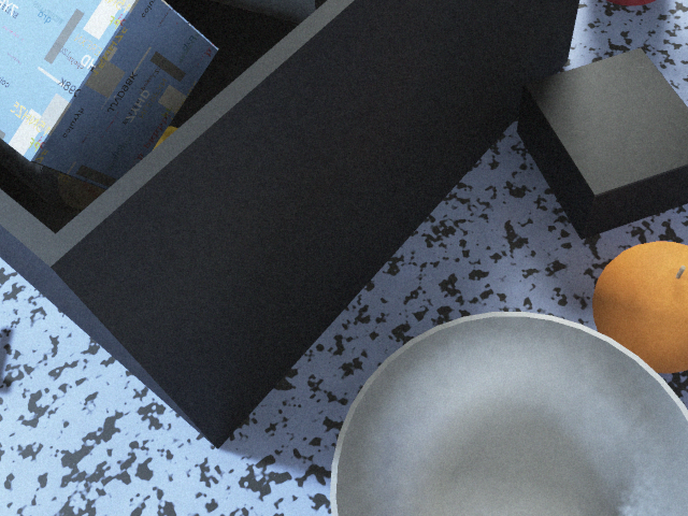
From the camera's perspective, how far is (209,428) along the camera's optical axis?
417mm

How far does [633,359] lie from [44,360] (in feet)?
1.215

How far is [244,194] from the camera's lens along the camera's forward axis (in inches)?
12.69

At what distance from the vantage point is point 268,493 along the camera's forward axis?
42.4 centimetres

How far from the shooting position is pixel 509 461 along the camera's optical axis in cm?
41.2

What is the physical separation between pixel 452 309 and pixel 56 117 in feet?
0.876

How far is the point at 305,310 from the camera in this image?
17.13 inches

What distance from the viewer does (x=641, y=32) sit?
58.2 cm

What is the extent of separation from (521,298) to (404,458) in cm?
13.5

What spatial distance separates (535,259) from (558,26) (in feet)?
0.574

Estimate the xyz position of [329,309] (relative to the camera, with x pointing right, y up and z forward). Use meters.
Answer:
(-0.009, -0.033, 0.462)

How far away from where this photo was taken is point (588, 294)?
0.466 metres

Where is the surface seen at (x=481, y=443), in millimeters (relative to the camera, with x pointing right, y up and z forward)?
(81, -109, 419)

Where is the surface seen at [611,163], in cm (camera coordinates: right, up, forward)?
(17.2, 6.0, 45.5)

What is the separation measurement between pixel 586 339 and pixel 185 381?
0.214 m

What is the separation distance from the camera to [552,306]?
0.464 meters

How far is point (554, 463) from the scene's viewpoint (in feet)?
1.341
